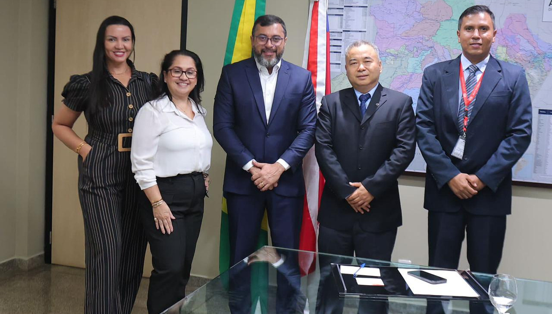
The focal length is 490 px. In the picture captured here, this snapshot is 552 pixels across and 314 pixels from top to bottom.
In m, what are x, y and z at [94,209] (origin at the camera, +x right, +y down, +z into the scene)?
(-0.91, 0.27, 2.48)

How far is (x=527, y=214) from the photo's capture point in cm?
319

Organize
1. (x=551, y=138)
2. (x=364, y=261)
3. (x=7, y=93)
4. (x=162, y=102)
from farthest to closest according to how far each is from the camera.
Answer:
(x=7, y=93), (x=551, y=138), (x=162, y=102), (x=364, y=261)

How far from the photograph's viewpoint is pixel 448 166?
2.59 m

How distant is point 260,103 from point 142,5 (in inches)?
63.5

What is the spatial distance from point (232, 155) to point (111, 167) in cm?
67

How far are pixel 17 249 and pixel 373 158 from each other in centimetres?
306

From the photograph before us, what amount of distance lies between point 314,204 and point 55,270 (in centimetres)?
237

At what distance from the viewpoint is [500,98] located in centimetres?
258

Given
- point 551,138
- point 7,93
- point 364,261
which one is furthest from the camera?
point 7,93

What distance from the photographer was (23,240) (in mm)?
4020

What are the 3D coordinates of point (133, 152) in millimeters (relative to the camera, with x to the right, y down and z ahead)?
(-698, -20, 2412)

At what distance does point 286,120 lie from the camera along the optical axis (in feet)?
9.45

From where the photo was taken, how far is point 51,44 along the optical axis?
4.05 m

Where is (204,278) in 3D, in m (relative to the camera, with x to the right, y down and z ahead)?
(-0.57, 0.96, 3.88)

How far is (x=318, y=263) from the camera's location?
189 centimetres

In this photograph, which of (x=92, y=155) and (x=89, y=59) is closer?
(x=92, y=155)

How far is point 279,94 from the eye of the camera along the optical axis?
9.43 ft

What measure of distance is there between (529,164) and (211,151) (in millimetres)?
2205

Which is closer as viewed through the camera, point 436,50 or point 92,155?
point 92,155

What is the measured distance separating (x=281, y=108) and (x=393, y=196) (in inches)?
31.8

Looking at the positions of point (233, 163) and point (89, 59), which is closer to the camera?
point (233, 163)

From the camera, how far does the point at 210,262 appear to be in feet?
12.7
